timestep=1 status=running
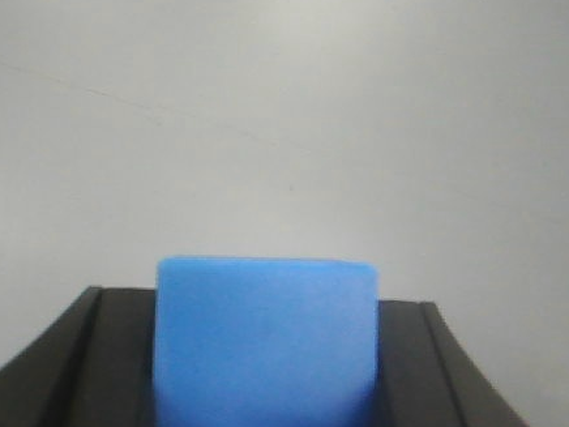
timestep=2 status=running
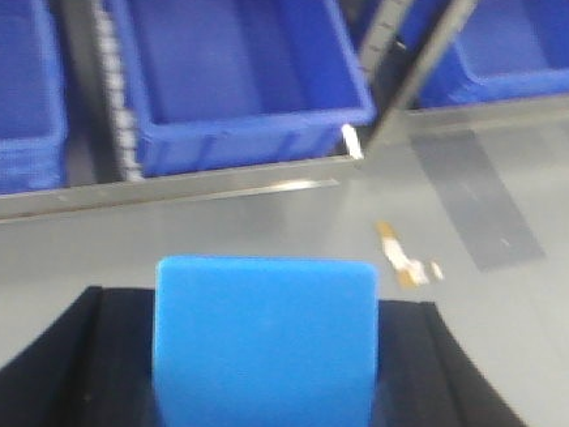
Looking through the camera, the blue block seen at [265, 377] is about 101 mm away.
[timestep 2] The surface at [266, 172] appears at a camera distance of 1122 mm.
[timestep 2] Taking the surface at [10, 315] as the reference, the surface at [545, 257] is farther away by 259 mm.
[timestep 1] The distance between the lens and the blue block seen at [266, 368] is 98 mm.
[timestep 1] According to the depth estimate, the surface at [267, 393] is 98 mm from the camera.
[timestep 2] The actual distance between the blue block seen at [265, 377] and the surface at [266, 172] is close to 1025 mm.
